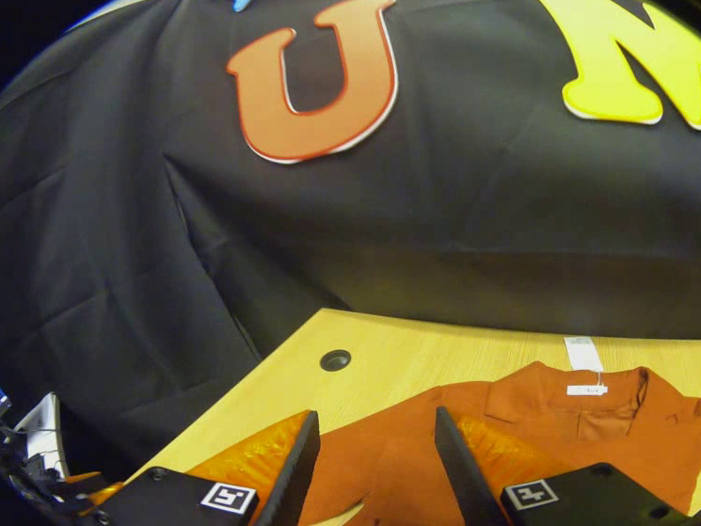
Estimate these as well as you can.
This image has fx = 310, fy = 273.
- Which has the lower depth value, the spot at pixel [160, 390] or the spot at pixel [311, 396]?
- The spot at pixel [311, 396] is the nearer one.
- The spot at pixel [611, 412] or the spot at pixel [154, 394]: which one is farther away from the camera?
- The spot at pixel [154, 394], by depth.
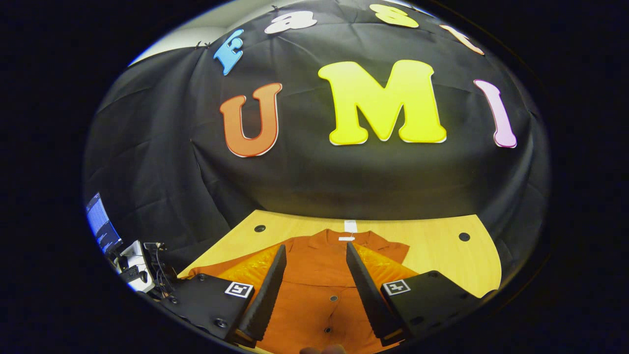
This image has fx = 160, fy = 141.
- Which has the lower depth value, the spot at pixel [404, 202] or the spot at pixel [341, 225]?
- The spot at pixel [404, 202] is the nearer one.
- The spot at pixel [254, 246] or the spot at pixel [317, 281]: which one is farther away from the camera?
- The spot at pixel [254, 246], by depth.
